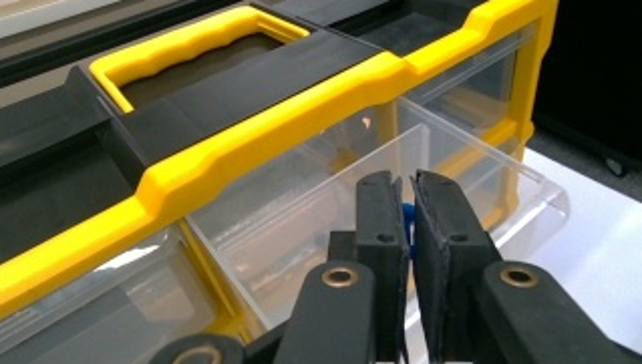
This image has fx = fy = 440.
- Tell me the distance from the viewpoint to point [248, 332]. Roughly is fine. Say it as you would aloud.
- Twenty-four centimetres.
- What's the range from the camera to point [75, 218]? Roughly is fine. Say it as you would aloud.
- Seventeen centimetres.
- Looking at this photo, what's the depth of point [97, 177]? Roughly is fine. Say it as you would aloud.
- Nineteen centimetres.
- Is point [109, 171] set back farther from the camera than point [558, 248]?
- No.
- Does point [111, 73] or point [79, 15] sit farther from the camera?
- Point [79, 15].
